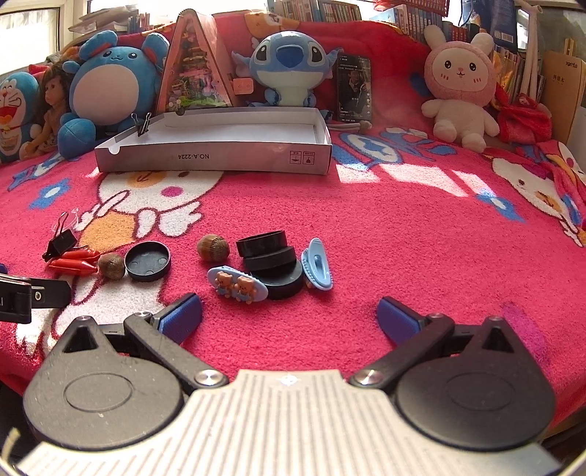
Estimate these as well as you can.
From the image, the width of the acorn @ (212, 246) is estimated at 22 millimeters.
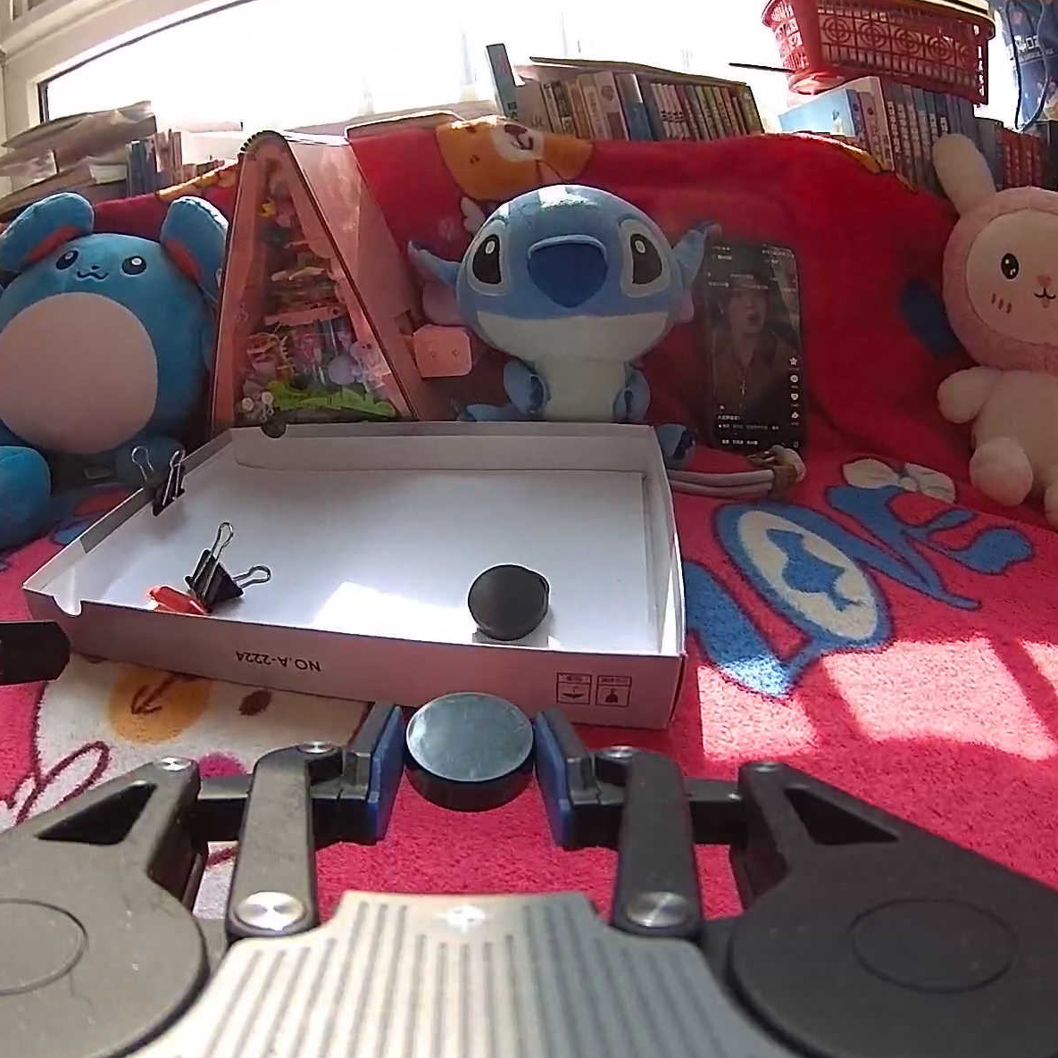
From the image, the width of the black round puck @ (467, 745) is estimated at 23 millimeters.
